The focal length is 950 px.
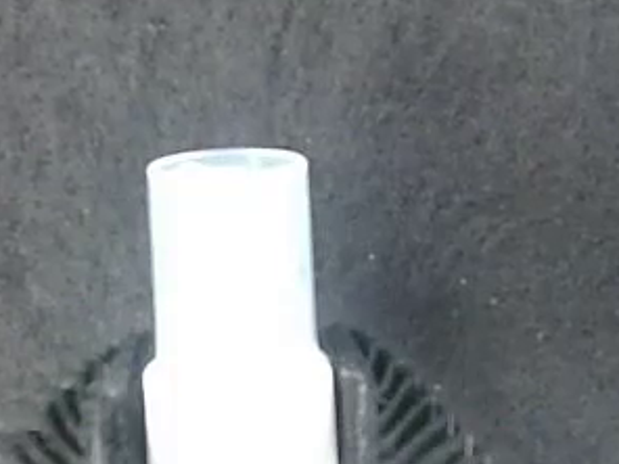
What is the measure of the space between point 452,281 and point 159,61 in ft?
0.195

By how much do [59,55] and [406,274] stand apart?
0.067 m

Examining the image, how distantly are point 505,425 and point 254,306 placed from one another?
64 millimetres

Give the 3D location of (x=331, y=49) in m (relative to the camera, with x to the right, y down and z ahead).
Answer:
(0.004, -0.029, 0.152)

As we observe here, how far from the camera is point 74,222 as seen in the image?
15.5cm

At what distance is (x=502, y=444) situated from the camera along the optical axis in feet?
0.518

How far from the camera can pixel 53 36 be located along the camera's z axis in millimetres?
153

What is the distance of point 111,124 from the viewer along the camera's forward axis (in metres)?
0.154

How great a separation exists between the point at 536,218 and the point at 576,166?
0.034ft

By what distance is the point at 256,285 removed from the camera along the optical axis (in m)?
0.112

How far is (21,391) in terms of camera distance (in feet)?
0.519

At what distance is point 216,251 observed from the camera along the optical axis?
0.367ft

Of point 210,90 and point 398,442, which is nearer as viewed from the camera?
point 398,442

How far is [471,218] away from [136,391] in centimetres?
6.4

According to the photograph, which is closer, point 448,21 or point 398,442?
point 398,442

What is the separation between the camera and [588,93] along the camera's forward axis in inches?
5.99

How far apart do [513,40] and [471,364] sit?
5.3 cm

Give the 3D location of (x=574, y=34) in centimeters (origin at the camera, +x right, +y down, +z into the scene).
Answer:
(4.2, -3.1, 15.1)

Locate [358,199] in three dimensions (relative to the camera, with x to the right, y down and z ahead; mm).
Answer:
(8, -5, 154)

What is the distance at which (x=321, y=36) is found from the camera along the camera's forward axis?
15.2cm
